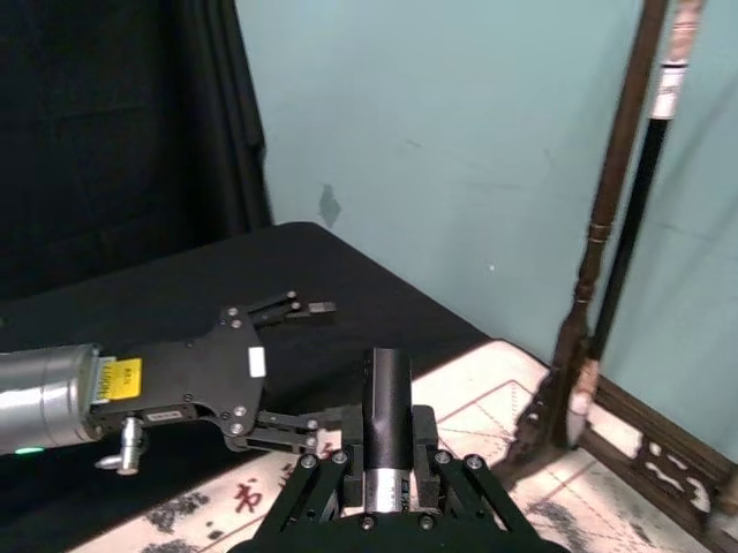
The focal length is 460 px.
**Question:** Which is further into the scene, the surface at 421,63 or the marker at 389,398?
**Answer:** The surface at 421,63.

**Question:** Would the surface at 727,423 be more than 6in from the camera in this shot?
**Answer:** Yes.

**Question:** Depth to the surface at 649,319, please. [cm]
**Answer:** 34.6cm.

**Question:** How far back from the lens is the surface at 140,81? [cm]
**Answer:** 74.2cm.

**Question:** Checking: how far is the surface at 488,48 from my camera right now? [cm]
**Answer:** 38.9cm.

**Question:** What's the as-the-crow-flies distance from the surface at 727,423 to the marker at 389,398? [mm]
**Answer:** 303mm.

